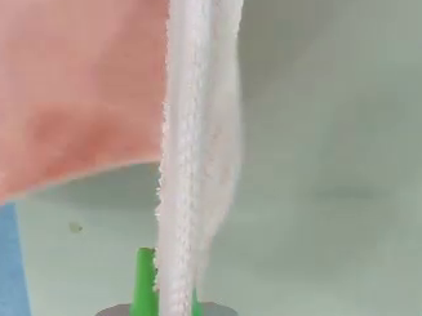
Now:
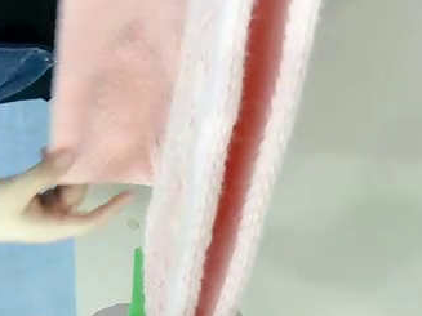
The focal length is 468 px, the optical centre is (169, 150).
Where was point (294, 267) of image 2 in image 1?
[237, 257]
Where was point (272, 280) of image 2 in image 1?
[217, 272]
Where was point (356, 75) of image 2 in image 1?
[278, 62]
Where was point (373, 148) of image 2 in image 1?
[302, 133]
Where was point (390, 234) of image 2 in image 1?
[328, 216]
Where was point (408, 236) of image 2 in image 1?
[347, 217]
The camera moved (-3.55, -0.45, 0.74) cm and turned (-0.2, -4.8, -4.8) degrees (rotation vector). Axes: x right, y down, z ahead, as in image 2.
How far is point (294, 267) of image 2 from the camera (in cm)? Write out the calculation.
In image 1: (237, 257)
Lens distortion: too large to triangulate
Depth by eye ≈ 57.5 cm
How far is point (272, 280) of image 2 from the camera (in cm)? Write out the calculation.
In image 1: (217, 272)
Lens distortion: too large to triangulate
Depth by eye ≈ 59.1 cm
